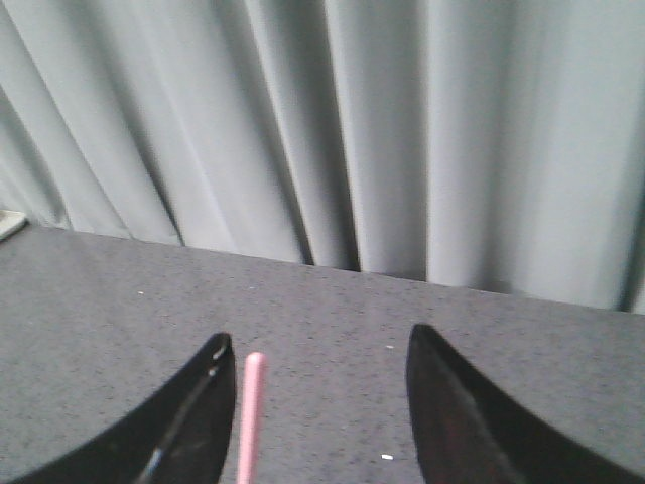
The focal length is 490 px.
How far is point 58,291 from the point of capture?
0.668m

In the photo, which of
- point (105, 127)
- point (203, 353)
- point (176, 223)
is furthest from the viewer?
point (176, 223)

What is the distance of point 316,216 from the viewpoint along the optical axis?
1.932ft

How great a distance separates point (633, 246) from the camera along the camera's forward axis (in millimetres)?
463

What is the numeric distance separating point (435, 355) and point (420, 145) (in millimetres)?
437

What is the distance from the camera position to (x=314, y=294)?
564 mm

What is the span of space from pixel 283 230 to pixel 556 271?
1.016 ft

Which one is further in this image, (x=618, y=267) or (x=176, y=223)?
(x=176, y=223)

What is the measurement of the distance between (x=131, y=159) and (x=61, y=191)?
0.173m

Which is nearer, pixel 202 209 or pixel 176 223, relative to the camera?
pixel 202 209

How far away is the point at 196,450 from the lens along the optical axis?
0.278 ft

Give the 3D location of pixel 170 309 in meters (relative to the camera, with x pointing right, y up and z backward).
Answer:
(-0.177, -0.094, -0.593)

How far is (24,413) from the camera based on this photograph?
1.634 feet

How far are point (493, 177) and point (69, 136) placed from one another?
1.804 ft

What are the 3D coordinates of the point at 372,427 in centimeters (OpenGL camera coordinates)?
(4.4, -16.4, -41.6)

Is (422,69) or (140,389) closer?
(422,69)

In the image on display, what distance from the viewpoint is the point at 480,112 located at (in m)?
0.446

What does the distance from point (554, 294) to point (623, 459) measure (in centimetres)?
19.1

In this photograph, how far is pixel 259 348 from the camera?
512mm

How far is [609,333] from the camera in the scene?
0.451m

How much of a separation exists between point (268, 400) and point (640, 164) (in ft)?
1.237

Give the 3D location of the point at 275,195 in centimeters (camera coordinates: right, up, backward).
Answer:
(-5.2, 4.2, -59.5)

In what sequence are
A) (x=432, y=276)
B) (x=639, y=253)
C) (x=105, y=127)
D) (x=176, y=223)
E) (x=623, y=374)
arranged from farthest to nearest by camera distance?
(x=176, y=223) → (x=105, y=127) → (x=432, y=276) → (x=639, y=253) → (x=623, y=374)
